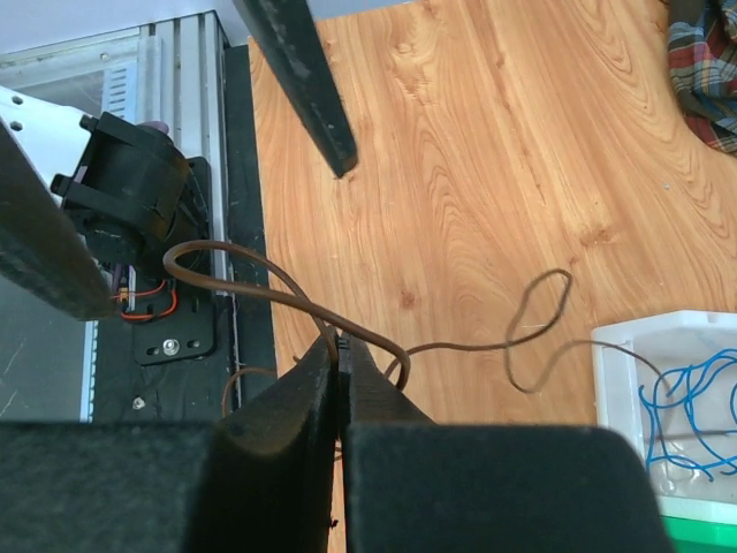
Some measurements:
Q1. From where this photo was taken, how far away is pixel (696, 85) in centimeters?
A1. About 44.2 centimetres.

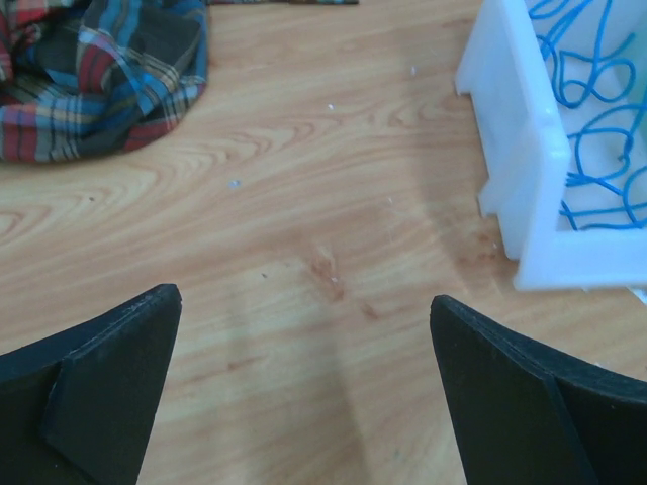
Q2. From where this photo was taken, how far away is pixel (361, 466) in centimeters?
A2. About 20.0 centimetres.

